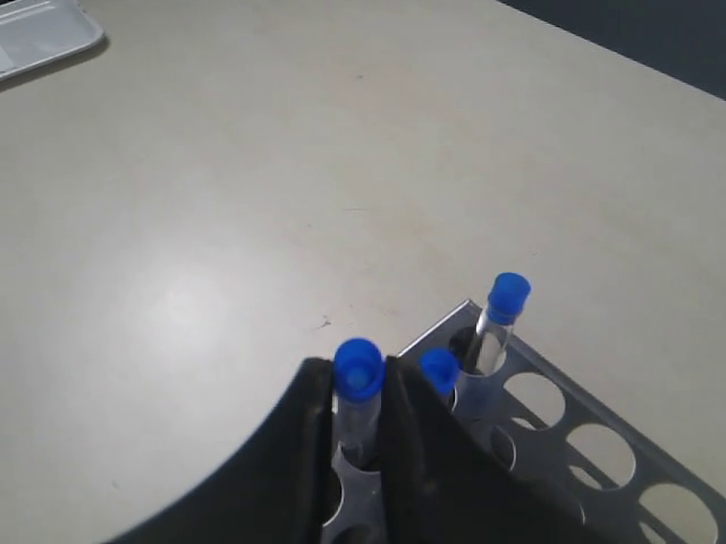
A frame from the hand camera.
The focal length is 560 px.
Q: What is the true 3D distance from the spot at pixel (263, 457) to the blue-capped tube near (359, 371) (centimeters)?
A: Approx. 3.8 centimetres
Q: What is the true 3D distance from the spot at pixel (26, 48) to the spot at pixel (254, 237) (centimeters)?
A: Approx. 42.1 centimetres
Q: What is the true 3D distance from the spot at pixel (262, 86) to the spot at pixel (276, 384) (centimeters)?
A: Approx. 32.0 centimetres
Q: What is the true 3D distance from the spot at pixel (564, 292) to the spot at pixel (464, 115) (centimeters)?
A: Approx. 19.7 centimetres
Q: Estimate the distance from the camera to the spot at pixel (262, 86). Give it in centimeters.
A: Approx. 52.4 centimetres
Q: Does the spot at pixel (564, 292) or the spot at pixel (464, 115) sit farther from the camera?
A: The spot at pixel (464, 115)
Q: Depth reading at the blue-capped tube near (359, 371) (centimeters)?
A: Approx. 11.3 centimetres
